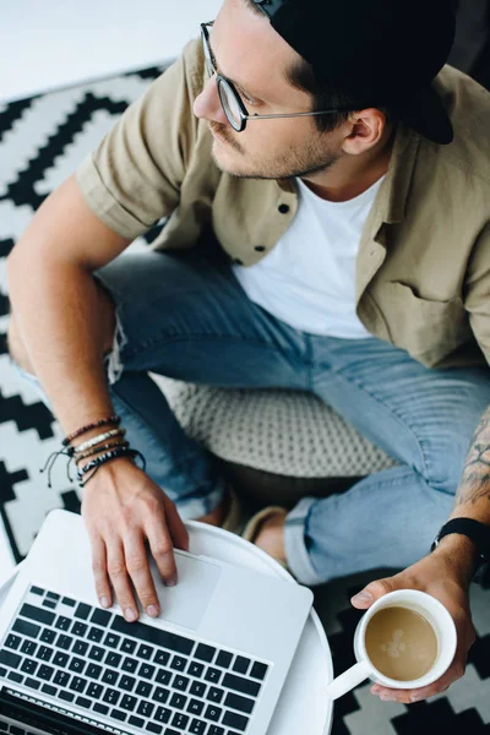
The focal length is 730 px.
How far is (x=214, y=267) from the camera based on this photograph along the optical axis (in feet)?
4.60

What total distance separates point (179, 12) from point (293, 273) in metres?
1.31

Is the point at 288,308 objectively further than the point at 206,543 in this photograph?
Yes

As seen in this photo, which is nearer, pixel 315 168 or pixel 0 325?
pixel 315 168

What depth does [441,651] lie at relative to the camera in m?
0.80

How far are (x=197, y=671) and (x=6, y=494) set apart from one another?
0.77 m

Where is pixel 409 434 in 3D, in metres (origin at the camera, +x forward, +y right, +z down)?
(1.32, 0.30, 0.12)

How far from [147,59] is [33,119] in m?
0.38

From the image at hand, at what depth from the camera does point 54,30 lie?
218cm

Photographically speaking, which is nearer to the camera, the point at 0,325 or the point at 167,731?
the point at 167,731

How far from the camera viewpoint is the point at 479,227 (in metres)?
1.05

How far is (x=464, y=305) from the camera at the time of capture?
3.84 ft

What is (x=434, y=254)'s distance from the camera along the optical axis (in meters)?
1.12

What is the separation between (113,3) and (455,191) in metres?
1.59

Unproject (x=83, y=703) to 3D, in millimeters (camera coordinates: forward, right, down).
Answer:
(938, -207, 433)

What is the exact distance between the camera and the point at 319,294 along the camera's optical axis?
1295 millimetres

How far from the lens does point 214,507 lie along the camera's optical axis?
57.7 inches

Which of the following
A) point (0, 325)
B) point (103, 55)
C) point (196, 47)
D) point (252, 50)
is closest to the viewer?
point (252, 50)

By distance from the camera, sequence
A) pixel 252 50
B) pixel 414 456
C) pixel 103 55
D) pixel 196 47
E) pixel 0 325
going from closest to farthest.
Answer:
pixel 252 50 < pixel 196 47 < pixel 414 456 < pixel 0 325 < pixel 103 55

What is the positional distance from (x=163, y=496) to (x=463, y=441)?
53 centimetres

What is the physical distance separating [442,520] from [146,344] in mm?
597

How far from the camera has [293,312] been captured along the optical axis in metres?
1.35

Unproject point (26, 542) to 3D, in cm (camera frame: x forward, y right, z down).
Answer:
(151, -45, 36)
